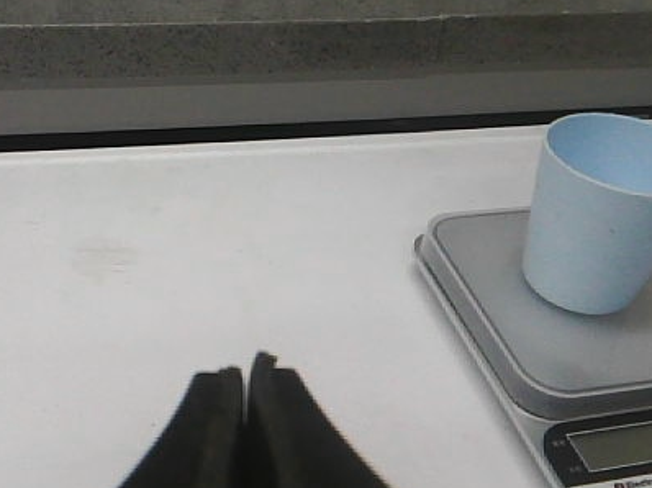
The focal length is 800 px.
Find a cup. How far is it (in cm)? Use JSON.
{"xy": [587, 253], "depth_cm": 38.8}
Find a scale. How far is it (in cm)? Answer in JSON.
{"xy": [638, 405], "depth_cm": 38.5}
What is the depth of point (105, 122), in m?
0.599
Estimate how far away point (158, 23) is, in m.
0.543
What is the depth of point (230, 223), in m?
0.529
